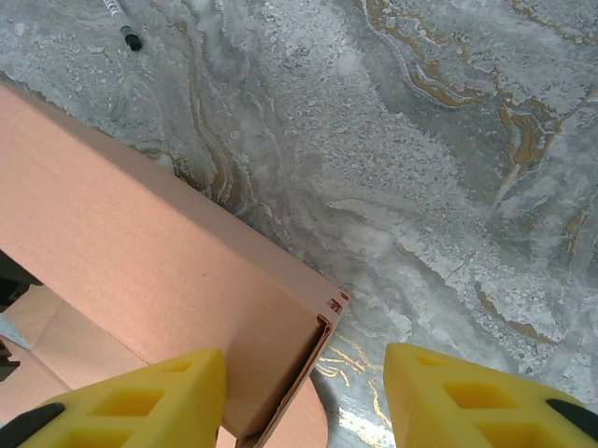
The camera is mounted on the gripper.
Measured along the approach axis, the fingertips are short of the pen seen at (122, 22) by 8.0 in.
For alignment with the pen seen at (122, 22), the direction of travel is left.
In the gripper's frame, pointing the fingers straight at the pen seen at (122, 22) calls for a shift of 4.6 in to the left and 3.6 in up.
